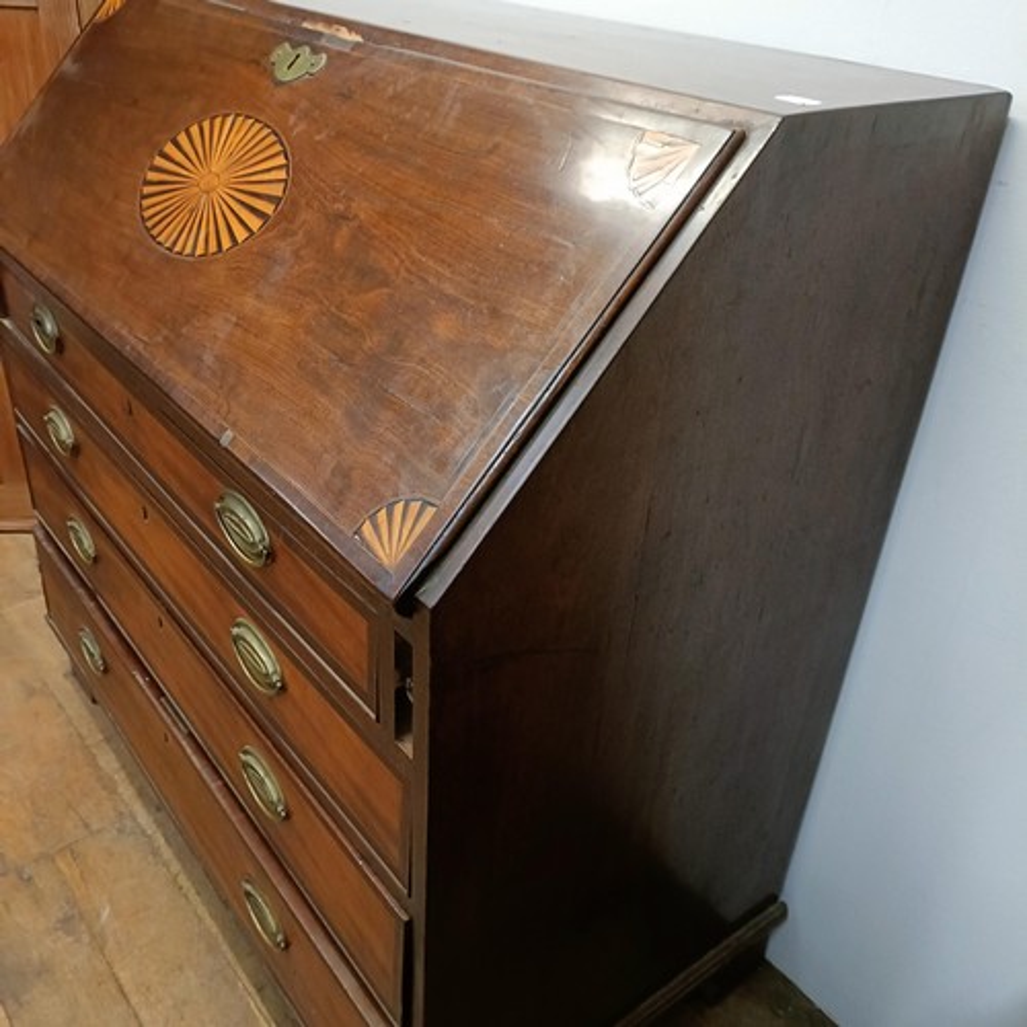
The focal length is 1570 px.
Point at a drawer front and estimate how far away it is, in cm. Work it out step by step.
Position in the image: (239, 748)
Edge pixels: (29, 444), (399, 1015)
Apparent span = √((399 - 29)² + (1015 - 444)²) = 680 px
Actual span ≈ 71.5 cm
Distance = focal length × actual span / apparent span = 1570 × 71.5 / 680 = 165.1 cm
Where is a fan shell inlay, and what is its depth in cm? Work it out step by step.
Position in the image: (214, 185)
Edge pixels: (153, 237), (278, 134)
Apparent span = √((278 - 153)² + (237 - 134)²) = 162 px
Actual span ≈ 16.3 cm
Distance = focal length × actual span / apparent span = 1570 × 16.3 / 162 = 158.0 cm
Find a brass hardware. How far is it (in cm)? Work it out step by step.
Position in the image: (257, 658)
Edge pixels: (237, 621), (276, 693)
Apparent span = √((276 - 237)² + (693 - 621)²) = 82 px
Actual span ≈ 7.9 cm
Distance = focal length × actual span / apparent span = 1570 × 7.9 / 82 = 151.3 cm
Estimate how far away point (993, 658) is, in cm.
157.4
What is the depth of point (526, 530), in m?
1.25
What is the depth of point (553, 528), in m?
1.26
